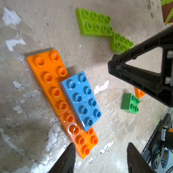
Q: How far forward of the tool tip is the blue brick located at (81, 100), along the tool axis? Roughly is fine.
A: 4 centimeters
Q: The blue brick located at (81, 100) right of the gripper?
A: no
